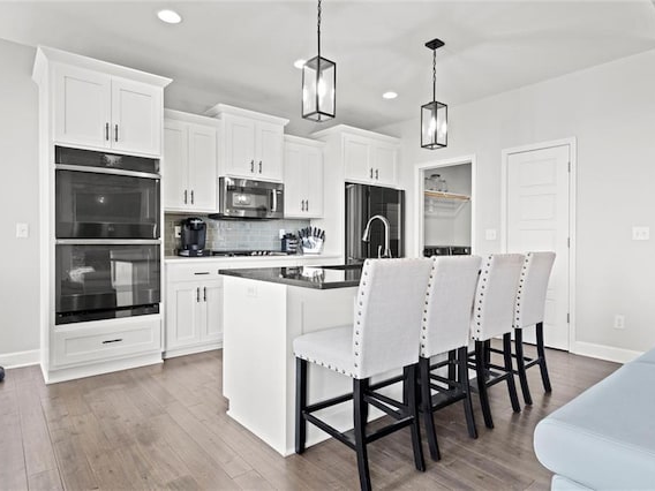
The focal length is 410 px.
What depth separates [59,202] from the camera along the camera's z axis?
10.4 feet

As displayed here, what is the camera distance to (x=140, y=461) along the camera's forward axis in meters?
2.00

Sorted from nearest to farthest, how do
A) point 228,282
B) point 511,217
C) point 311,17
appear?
point 228,282, point 311,17, point 511,217

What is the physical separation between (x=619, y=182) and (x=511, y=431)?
8.83 ft

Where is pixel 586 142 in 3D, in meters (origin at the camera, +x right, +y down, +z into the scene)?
(2.50, -1.00, 3.97)

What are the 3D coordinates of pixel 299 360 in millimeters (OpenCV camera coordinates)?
(-144, 583, 2085)

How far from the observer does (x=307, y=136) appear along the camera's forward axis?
5.63 meters

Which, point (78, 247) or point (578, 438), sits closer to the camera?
point (578, 438)

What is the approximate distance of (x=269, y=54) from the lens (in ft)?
12.1

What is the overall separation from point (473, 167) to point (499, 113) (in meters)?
0.65

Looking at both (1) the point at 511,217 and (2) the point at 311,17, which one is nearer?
(2) the point at 311,17

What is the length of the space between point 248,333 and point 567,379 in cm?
255

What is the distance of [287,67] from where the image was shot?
3.96m

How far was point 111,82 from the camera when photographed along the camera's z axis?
3.40m

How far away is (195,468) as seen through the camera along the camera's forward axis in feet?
6.39

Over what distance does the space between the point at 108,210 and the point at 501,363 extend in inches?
140

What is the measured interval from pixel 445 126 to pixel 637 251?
2.08 meters

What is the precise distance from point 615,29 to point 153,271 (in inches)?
168

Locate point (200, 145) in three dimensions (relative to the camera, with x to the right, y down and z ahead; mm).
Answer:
(-1315, -1028, 4226)

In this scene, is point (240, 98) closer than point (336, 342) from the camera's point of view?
No

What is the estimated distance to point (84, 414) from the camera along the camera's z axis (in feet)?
8.38

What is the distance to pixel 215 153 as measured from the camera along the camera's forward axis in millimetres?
4336

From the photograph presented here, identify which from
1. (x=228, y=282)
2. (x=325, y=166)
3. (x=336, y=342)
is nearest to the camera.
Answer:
(x=336, y=342)
